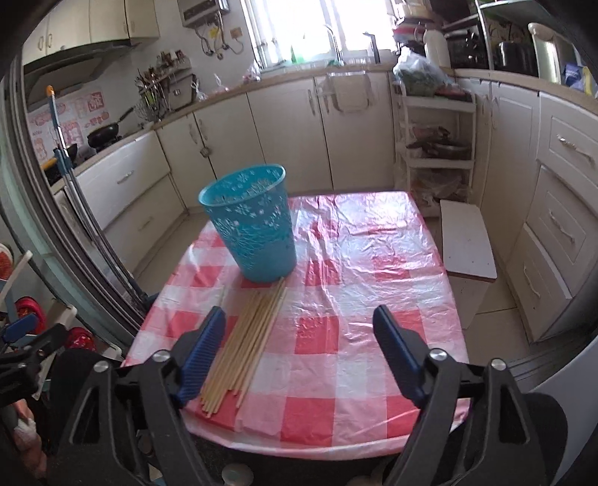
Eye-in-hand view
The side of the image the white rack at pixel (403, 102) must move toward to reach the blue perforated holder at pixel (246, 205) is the left.
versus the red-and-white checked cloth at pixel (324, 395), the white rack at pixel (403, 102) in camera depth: farther
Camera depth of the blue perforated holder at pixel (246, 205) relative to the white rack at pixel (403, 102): closer.
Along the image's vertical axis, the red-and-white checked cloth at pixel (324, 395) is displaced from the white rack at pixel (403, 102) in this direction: down.
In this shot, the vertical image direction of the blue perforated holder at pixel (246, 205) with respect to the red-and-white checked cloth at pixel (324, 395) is up.
